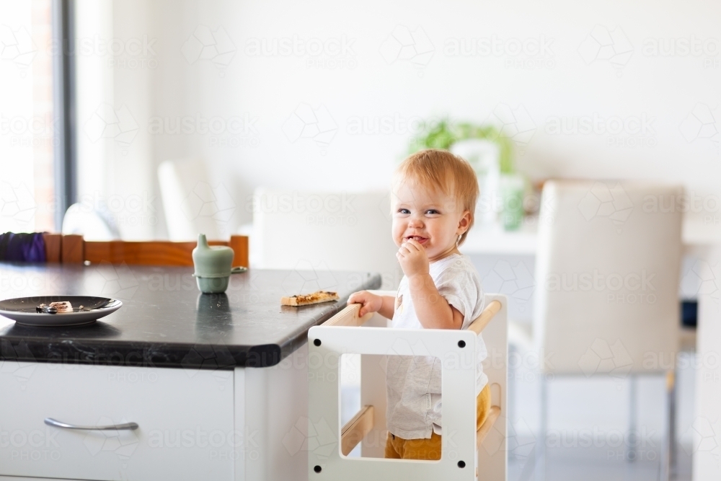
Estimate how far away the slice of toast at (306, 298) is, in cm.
276.0
